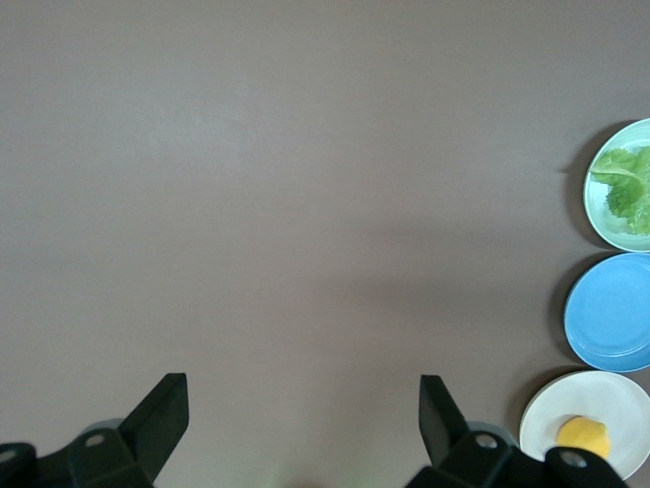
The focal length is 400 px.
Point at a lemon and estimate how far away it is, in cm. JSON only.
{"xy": [582, 435], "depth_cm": 64.8}
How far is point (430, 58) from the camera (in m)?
0.571
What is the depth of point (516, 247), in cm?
62.3
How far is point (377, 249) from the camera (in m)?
0.621
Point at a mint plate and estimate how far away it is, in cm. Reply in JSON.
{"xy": [597, 218], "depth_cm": 60.0}
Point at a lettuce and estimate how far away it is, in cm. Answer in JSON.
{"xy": [630, 188], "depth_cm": 58.5}
